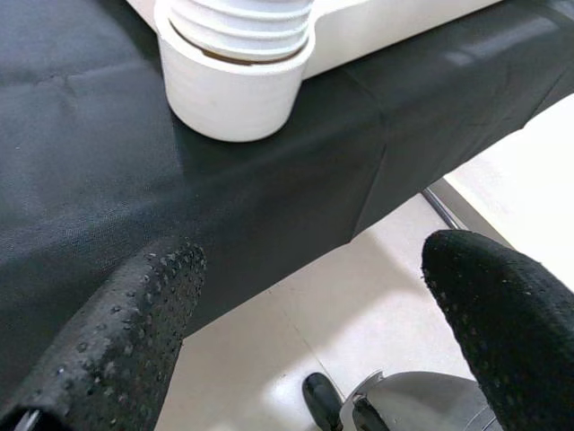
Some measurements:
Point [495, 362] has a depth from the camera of 2.8 in.
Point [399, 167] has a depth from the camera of 11.7 in.
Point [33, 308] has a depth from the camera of 6.4 in.
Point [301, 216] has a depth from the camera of 9.8 in.
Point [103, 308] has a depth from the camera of 2.5 in.
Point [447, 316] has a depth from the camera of 3.5 in.
